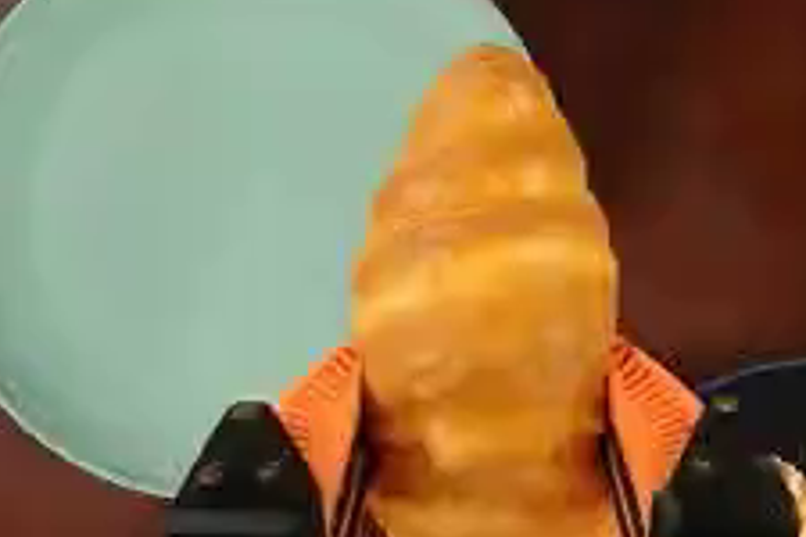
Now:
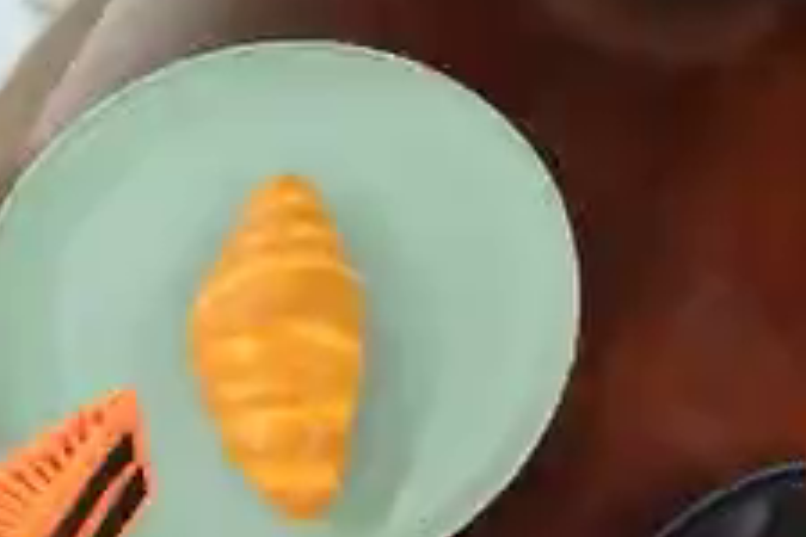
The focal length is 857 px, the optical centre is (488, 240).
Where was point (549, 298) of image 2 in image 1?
hidden
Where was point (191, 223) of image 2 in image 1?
[159, 110]
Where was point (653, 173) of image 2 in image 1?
[645, 51]
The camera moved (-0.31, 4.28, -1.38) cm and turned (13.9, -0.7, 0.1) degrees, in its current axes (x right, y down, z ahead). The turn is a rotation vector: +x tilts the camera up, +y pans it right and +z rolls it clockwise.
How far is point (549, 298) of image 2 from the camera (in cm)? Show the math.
Same point in image 1: hidden, so can't triangulate
Depth by eye ≈ 37.3 cm
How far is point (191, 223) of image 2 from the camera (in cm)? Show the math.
Same point in image 1: (159, 110)
Lens distortion: small
Corrected for the turn = (159, 110) rotated by (-13.9, 0.7, -0.1) degrees = (173, 320)
Parallax in y = 320 - 223 = 97 px
Pixels from centre = 320 - 240 = 80 px
Depth = (focal length × move down - pixels from centre × move ahead) / parallax = (857 × 4.28 - 80 × (-1.38)) / 97 = (3667.96 - (-110.4)) / 97 = 3778.36 / 97 = 39.0 cm
